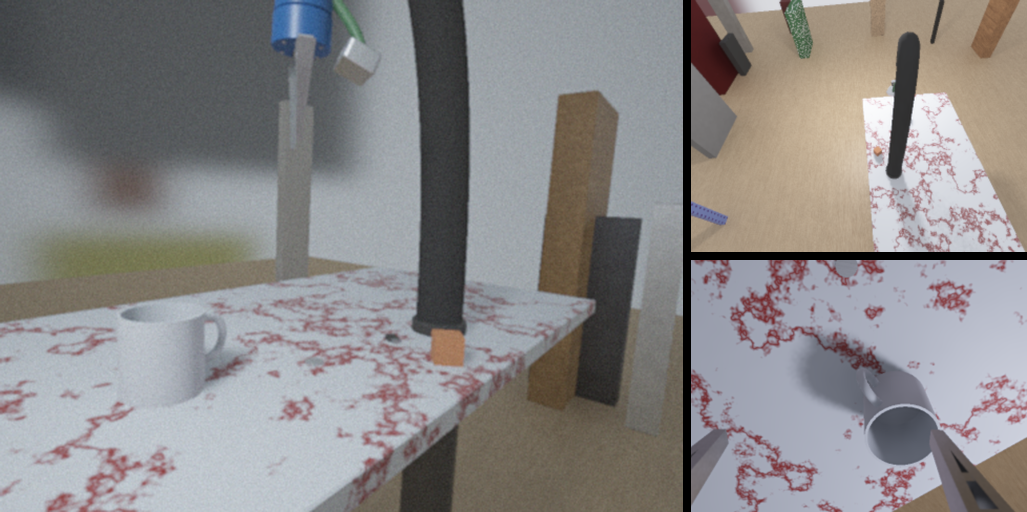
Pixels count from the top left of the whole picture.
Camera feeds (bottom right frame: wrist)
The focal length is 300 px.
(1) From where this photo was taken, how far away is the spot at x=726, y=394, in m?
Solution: 0.400 m
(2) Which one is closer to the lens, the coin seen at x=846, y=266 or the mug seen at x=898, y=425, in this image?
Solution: the coin
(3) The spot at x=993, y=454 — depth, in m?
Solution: 0.447 m
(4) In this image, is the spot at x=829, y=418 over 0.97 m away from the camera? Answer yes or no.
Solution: no
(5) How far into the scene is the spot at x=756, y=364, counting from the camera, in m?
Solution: 0.380 m
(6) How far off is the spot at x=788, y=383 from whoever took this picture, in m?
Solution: 0.392 m
